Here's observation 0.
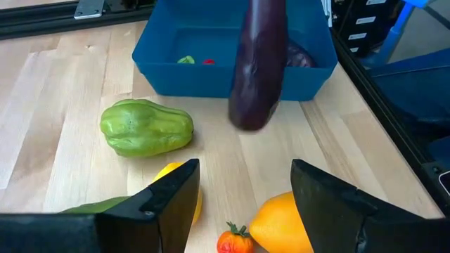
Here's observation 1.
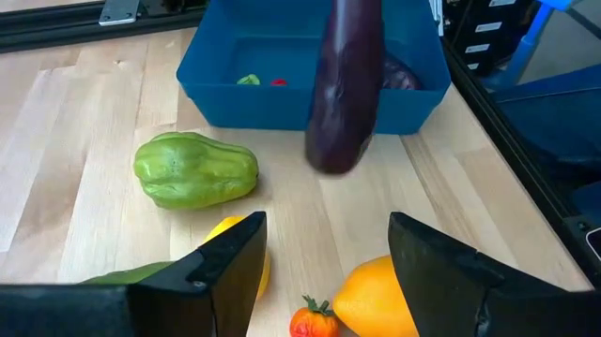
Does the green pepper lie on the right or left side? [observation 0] Left.
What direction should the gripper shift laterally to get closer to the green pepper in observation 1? Left.
